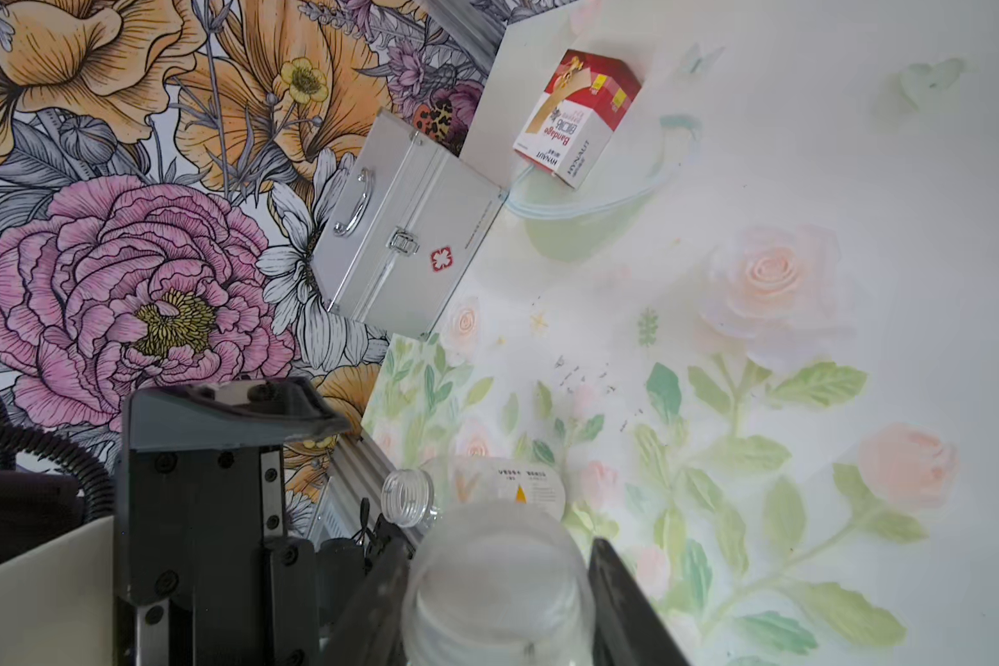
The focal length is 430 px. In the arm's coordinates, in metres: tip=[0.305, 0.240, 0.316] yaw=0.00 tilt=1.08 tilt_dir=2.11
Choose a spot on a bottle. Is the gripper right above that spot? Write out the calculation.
Bottle: at (429, 484)
Going straight down, the gripper lands at: (807, 523)
Offset right in the image ~ -0.213 m
Offset up in the image ~ 0.023 m
Image right, in the arm's axes = (cos(yaw), sin(yaw)) = (cos(0.00), sin(0.00)) = (1.000, 0.000)
Image up, in the arm's axes = (-sin(yaw), cos(yaw)) = (0.000, 1.000)
Move = offset right * image right + offset up * image up = -0.213 * (1.000, 0.000) + 0.023 * (0.000, 1.000) = (-0.213, 0.023) m
New position = tip + move = (0.305, 0.240) + (-0.213, 0.023) = (0.092, 0.263) m
Length of the move = sqrt((-0.213)**2 + 0.023**2) = 0.214 m
Lined up (within 0.02 m)? 0.214 >= 0.02, so no
